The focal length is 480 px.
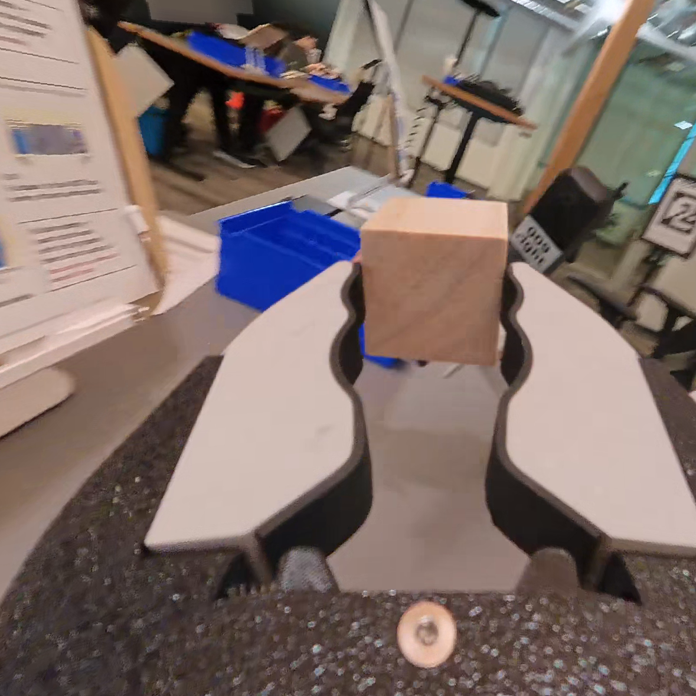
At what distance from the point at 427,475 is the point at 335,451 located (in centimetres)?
44.8

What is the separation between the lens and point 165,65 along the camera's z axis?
10.525 ft

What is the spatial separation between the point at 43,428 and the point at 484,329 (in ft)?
1.355

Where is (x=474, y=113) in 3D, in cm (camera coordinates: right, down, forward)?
(80.7, -147.4, 277.2)

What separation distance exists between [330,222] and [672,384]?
753 mm

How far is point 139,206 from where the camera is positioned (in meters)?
0.433

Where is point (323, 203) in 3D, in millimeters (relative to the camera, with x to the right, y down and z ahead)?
(-53, -406, 1332)

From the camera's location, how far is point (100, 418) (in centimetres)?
45.5

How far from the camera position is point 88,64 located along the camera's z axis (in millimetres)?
385

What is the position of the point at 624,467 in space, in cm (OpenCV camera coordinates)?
(4.1, 1.8, 6.6)

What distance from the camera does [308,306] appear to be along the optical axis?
0.358ft

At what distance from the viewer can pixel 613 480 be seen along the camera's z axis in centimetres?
6.5

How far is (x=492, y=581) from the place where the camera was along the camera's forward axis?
41.2 centimetres

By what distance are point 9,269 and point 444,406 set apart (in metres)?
0.455

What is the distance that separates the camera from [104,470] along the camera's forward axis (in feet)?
0.260

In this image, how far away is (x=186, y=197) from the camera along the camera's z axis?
3.013m

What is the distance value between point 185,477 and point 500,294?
0.084m
